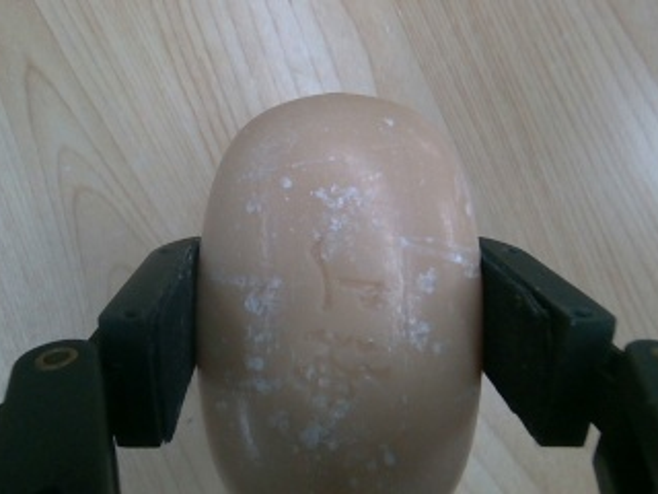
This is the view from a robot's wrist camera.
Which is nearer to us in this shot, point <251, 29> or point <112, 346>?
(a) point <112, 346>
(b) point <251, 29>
a

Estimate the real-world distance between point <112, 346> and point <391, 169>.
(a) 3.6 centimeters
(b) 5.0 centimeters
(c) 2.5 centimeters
b

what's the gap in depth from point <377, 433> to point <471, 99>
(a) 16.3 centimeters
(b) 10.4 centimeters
b

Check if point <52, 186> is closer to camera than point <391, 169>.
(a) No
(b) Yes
a

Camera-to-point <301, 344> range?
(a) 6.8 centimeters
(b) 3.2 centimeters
a

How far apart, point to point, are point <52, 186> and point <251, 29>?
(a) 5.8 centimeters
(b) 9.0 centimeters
b

